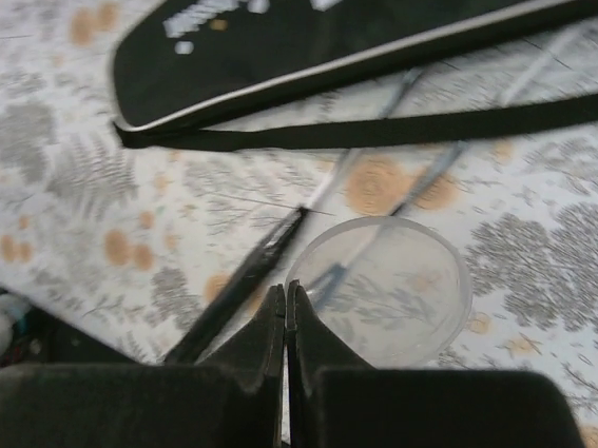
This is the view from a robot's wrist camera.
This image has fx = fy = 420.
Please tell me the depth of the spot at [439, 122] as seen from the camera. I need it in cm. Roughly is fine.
About 27 cm.
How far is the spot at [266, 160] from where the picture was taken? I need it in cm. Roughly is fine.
About 35 cm.
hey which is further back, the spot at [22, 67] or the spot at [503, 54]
The spot at [22, 67].
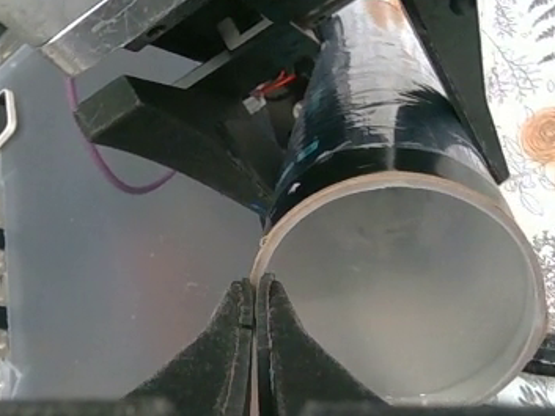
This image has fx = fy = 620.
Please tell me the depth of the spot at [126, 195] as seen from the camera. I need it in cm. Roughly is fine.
About 66 cm.
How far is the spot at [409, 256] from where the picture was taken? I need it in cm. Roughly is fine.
About 15 cm.
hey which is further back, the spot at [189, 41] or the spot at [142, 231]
The spot at [142, 231].
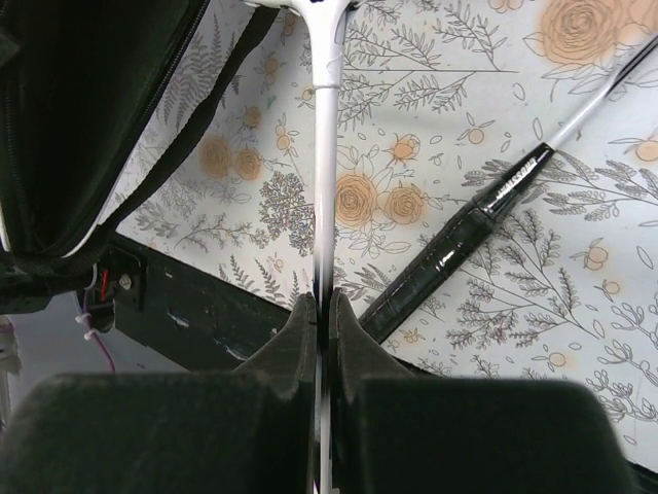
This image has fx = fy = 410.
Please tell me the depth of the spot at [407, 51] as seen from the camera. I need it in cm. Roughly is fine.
About 26 cm.
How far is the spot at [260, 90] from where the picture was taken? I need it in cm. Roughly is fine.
About 33 cm.
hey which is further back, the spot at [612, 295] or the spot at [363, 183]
The spot at [363, 183].
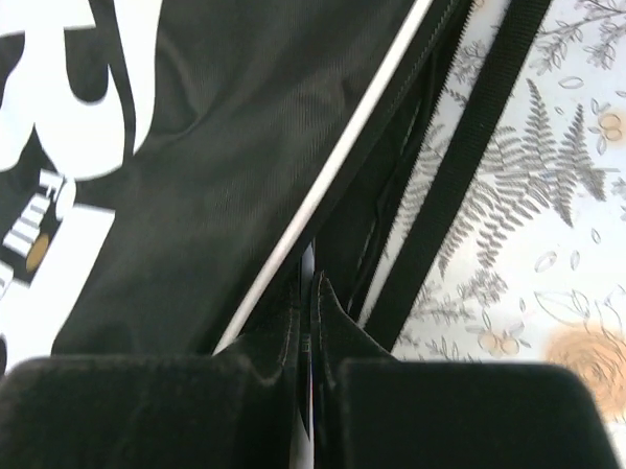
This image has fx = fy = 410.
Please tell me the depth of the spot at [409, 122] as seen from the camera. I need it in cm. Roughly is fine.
About 22 cm.
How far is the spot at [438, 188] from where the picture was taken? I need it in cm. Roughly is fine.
About 22 cm.
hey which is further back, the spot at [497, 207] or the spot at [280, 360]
The spot at [497, 207].
